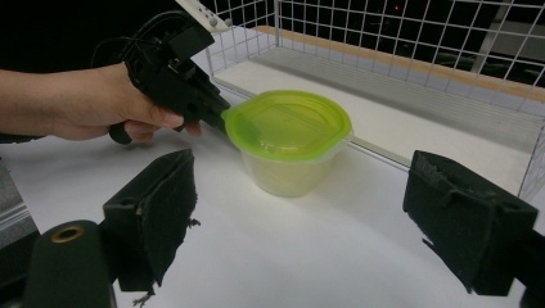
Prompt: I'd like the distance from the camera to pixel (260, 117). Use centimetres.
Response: 26

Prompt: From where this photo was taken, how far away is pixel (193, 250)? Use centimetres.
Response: 22

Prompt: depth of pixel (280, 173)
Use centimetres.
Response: 23

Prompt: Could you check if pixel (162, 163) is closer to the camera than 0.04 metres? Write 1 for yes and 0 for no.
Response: 0

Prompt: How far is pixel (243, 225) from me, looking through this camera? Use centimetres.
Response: 24

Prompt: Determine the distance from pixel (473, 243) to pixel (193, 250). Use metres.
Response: 0.20

